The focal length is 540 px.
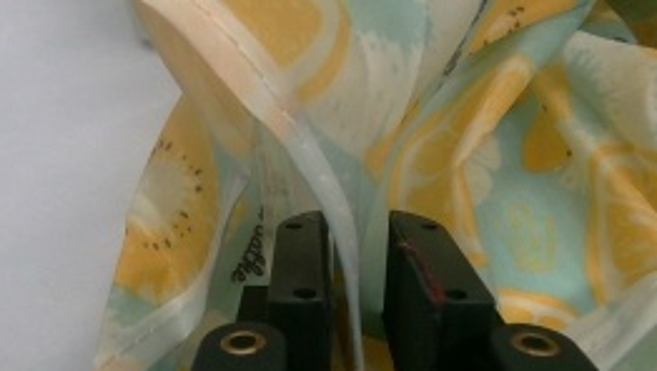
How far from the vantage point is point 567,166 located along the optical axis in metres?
0.108

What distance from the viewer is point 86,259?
113 millimetres

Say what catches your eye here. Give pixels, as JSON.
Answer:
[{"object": "clear plastic strip", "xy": [342, 264]}]

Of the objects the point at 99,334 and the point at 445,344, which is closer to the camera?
the point at 445,344

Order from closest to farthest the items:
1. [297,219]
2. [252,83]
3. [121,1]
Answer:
[252,83] < [297,219] < [121,1]

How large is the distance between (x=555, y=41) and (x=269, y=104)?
3.04 inches

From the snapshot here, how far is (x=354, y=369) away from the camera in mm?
84

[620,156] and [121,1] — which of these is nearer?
[620,156]

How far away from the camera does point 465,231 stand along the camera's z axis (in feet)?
0.320

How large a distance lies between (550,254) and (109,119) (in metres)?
0.108

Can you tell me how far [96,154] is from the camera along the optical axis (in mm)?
131

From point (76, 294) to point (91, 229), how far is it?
0.016 meters

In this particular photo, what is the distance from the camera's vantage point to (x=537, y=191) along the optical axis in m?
0.107

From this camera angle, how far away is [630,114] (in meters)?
0.110

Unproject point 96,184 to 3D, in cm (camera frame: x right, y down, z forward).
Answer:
(-5.5, 0.0, 12.5)

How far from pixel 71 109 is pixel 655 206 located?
0.135m

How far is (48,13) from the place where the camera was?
16.1 cm

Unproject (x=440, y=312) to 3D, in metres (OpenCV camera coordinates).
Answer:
(0.014, 0.016, 0.068)
